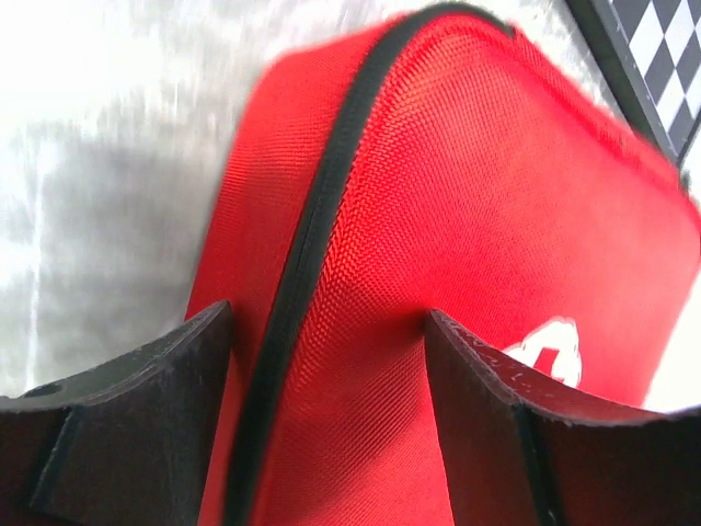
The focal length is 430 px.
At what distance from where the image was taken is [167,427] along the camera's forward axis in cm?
8.9

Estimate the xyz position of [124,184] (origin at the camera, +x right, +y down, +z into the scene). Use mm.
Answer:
(-85, -31, 161)

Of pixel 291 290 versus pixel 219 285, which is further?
pixel 219 285

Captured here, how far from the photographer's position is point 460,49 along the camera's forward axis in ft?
0.418

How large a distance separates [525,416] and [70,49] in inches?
6.78

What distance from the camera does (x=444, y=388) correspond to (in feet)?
0.380

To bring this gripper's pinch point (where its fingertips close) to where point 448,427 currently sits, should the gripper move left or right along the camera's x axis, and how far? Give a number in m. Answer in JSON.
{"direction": "right", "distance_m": 0.032}

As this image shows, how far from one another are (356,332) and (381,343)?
0.038 feet

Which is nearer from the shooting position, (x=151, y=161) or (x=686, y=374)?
(x=151, y=161)

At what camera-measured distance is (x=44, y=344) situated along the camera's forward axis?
0.159 m

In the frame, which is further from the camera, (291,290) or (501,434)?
(291,290)

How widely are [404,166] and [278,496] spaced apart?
106mm

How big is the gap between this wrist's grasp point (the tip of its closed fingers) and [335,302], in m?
0.028

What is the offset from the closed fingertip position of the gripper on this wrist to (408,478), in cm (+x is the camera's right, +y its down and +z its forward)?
(2.8, 6.3, 1.3)

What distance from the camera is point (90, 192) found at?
155mm

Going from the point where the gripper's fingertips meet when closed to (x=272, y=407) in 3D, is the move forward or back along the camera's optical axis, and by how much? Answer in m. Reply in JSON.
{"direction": "back", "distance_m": 0.028}

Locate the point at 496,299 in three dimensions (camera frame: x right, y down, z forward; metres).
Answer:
(0.056, 0.013, 0.163)

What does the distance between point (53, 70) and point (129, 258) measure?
6.9 centimetres

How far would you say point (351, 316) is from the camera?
4.99 inches

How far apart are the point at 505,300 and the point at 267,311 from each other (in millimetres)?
94

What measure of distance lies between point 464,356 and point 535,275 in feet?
0.296

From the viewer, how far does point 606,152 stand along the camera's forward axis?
18.2 cm

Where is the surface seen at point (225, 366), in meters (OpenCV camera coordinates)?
(-0.038, 0.031, 0.130)

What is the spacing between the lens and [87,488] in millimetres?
65

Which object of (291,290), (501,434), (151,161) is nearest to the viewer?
(501,434)

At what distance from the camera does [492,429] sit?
7.8 cm

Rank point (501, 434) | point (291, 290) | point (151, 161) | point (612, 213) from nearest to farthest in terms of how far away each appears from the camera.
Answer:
1. point (501, 434)
2. point (291, 290)
3. point (151, 161)
4. point (612, 213)
